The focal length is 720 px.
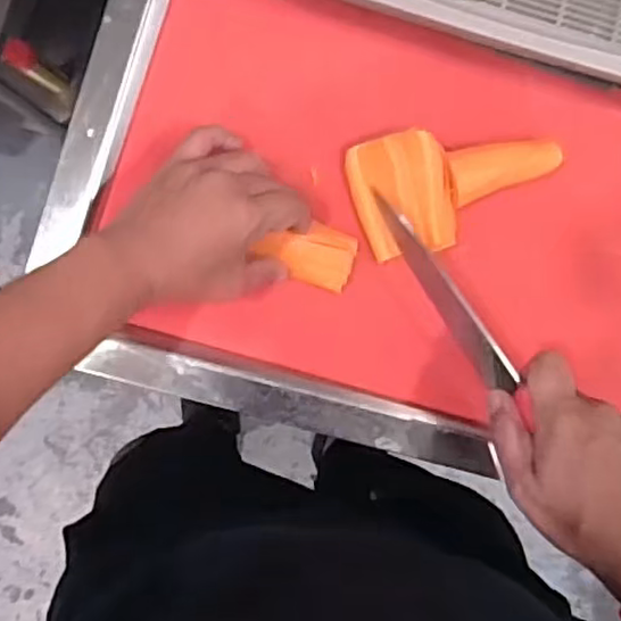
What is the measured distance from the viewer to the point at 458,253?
0.520 metres

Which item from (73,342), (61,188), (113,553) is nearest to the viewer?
(73,342)

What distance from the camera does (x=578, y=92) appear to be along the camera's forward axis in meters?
0.498

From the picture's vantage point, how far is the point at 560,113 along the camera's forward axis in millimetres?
494

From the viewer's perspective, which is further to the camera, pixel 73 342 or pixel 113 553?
pixel 113 553

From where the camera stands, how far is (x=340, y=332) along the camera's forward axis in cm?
52.2

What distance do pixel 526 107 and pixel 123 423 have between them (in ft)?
3.219

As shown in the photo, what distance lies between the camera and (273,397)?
0.512 metres

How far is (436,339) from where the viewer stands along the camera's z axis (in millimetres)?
511

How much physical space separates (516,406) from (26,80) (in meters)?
0.875

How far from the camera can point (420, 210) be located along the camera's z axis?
481 mm

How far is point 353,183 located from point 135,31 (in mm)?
188

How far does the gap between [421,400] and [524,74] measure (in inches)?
9.67

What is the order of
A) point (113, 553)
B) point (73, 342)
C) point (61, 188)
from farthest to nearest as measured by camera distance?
point (113, 553) → point (61, 188) → point (73, 342)

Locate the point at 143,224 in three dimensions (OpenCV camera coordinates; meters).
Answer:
(-0.094, -0.051, 0.407)

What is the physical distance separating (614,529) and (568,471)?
36mm

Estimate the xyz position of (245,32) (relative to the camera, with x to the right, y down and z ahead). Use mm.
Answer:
(-47, -203, 500)

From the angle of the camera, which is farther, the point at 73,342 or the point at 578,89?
the point at 578,89

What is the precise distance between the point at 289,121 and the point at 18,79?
0.669 m

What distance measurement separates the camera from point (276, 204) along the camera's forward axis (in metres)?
0.430

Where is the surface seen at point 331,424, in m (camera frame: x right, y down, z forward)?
(0.016, 0.076, 0.513)

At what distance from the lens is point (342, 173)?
1.635ft
